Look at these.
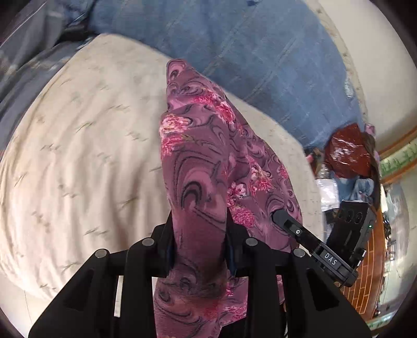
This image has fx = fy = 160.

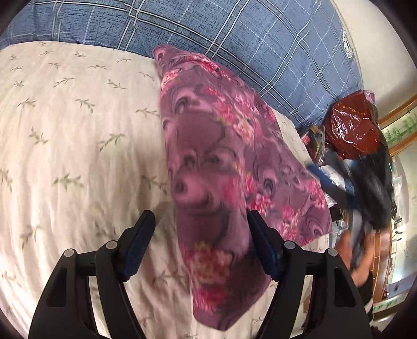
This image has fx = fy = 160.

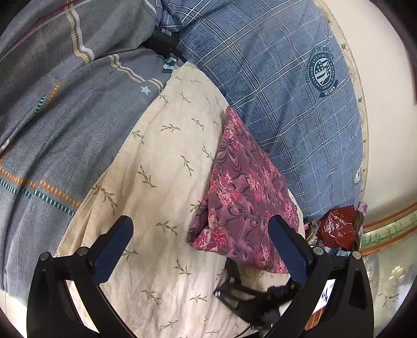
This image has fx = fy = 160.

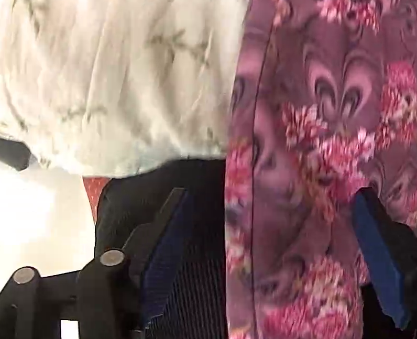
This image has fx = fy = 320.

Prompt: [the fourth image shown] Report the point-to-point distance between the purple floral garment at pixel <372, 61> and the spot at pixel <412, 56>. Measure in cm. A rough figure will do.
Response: 5

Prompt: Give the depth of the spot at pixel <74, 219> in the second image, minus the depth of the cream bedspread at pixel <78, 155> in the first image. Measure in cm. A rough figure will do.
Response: -6

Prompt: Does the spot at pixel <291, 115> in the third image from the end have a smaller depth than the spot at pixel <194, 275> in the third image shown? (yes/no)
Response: No.

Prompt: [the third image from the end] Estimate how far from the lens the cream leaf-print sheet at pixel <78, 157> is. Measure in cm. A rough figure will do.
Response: 10

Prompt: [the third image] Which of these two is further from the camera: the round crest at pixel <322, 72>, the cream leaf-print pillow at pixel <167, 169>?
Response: round crest

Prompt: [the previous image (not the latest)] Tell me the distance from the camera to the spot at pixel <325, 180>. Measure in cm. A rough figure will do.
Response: 52

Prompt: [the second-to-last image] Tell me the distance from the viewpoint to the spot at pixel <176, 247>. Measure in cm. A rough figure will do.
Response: 15

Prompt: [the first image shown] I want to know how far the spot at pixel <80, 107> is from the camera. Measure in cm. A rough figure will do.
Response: 16

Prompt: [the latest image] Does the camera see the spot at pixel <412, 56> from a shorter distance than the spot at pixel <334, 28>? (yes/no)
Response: No.

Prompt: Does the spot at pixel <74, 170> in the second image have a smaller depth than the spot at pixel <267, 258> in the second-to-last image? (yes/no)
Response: Yes.

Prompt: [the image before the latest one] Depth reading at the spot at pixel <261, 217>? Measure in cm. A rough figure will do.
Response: 24

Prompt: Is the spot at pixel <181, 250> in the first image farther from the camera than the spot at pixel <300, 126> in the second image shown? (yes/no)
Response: No.

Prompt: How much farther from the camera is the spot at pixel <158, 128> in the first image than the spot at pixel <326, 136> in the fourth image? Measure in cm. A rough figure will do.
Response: 7

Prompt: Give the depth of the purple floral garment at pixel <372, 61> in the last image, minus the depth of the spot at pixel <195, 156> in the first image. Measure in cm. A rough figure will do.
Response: 5

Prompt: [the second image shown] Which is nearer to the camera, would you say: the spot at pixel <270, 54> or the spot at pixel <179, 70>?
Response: spot at pixel <179, 70>

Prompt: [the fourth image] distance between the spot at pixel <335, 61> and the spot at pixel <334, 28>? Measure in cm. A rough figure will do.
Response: 2

